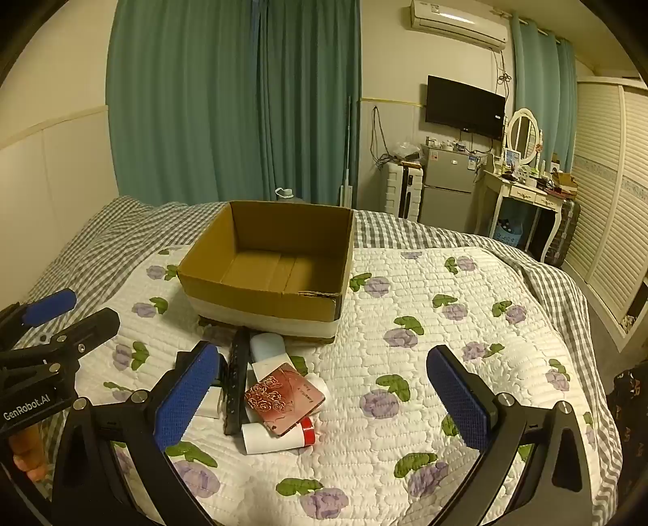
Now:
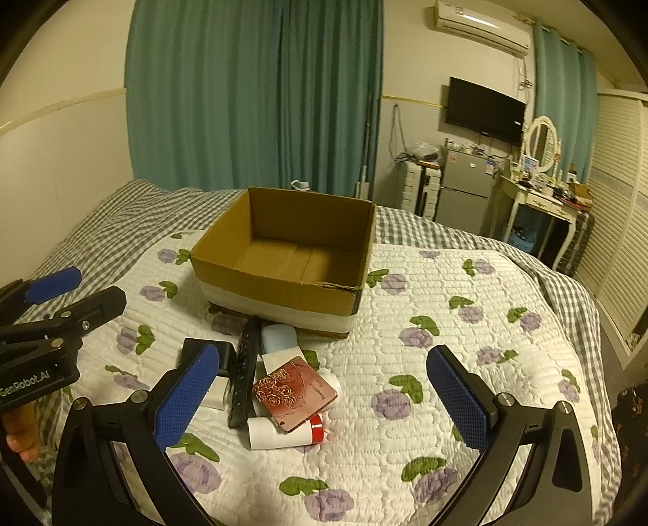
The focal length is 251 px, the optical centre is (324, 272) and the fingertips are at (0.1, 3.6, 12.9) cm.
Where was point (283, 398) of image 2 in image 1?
[274, 404]
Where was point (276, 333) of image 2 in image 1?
[264, 341]
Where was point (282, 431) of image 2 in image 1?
[274, 435]
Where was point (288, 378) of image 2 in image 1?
[277, 384]
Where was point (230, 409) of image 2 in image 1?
[225, 417]
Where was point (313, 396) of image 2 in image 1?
[302, 400]
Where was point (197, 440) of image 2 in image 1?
[195, 448]
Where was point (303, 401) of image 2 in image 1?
[292, 405]
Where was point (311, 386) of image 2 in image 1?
[299, 390]
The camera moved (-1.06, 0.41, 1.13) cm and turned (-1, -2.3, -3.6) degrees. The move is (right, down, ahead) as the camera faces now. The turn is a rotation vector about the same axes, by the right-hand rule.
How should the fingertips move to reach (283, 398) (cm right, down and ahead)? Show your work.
Same point in image 1: (274, 404)
Lens distortion: too large to triangulate
Depth ~ 22.5 cm
Right of the camera ~ -4.0 cm
Down from the camera ~ 12.6 cm
From the fingertips = (right, down, depth) - fingertips = (-4.0, 12.6, 22.5) - (0.1, 3.6, 12.9) = (-4.1, 9.0, 9.6) cm
Between the fingers? no
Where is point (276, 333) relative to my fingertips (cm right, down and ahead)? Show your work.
Same point in image 1: (264, 341)
Lens distortion: small
Corrected for the turn = (264, 341) rotated by (1, 2.3, 3.6) degrees = (271, 332)
Disparity in x = 271 - 276 = -5 px, too small to triangulate
Depth ~ 31.7 cm
Right of the camera ~ -6.2 cm
Down from the camera ~ 8.0 cm
From the fingertips = (right, down, depth) - fingertips = (-6.2, 8.0, 31.7) - (0.1, 3.6, 12.9) = (-6.3, 4.4, 18.8) cm
Between the fingers? no
